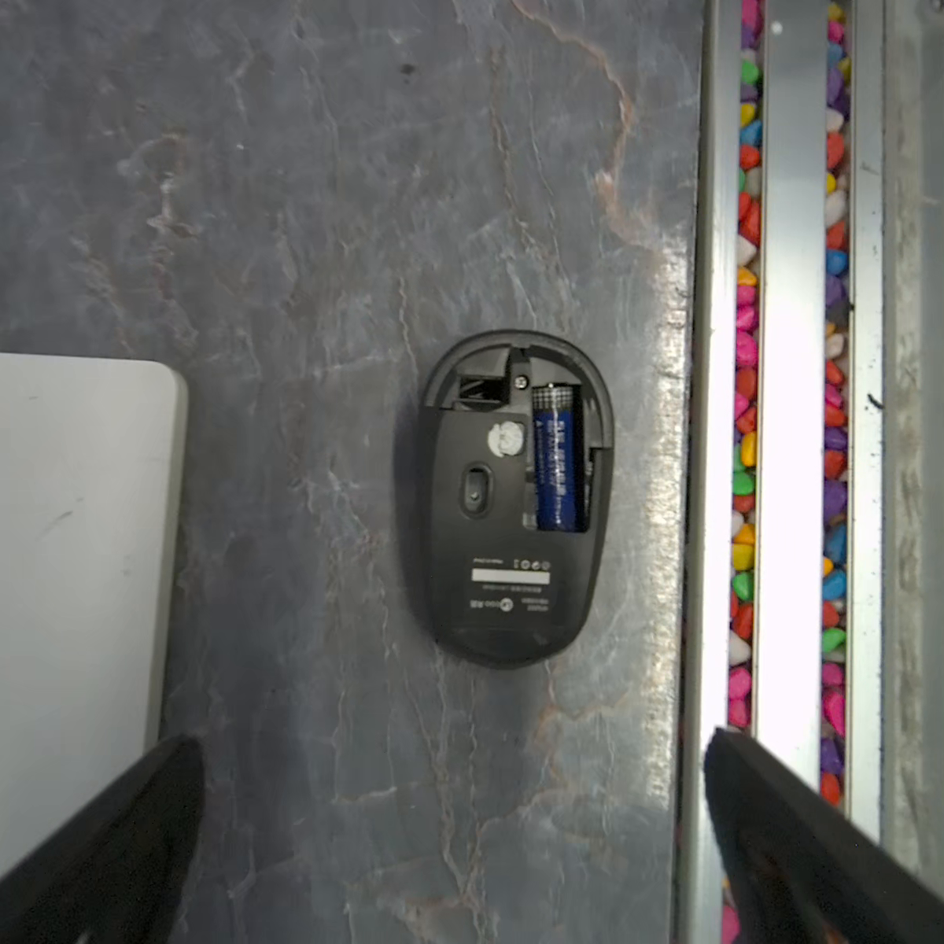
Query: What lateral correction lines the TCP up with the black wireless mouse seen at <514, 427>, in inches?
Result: right by 0.8 in
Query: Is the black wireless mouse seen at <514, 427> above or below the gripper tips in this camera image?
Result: above
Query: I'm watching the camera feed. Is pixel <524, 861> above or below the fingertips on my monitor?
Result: below
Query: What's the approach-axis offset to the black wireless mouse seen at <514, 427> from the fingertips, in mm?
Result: 86 mm
